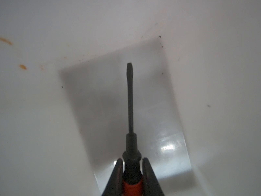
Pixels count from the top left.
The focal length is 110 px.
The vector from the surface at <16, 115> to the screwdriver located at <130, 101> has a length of 0.106 metres.
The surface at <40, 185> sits 0.109 metres from the camera.
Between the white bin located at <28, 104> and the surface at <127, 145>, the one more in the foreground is the surface at <127, 145>.
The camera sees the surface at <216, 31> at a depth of 0.092 metres.
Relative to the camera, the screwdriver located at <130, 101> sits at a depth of 0.087 metres.
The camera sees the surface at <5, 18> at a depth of 0.096 metres.
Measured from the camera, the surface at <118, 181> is 0.068 metres away.
